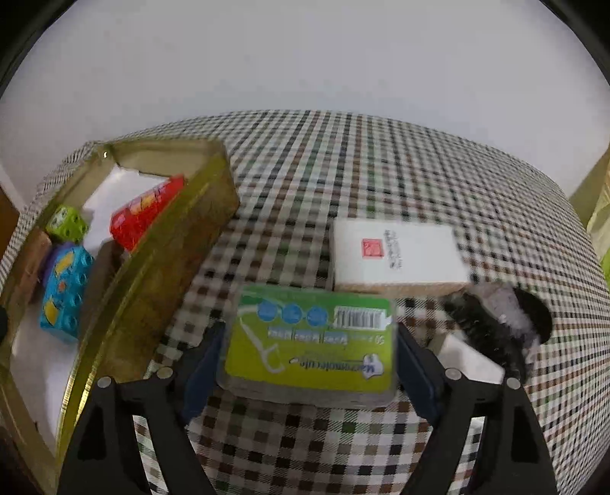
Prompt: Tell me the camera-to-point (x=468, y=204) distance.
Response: approximately 20.4 cm

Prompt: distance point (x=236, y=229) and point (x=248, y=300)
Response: approximately 10.0 cm

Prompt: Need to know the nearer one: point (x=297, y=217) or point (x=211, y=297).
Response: point (x=211, y=297)

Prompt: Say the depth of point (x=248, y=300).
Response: approximately 10.4 cm

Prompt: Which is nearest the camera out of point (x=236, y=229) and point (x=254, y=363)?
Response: point (x=254, y=363)

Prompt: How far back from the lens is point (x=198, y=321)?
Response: approximately 14.6 cm

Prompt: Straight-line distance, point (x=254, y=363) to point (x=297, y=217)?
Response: approximately 13.0 cm

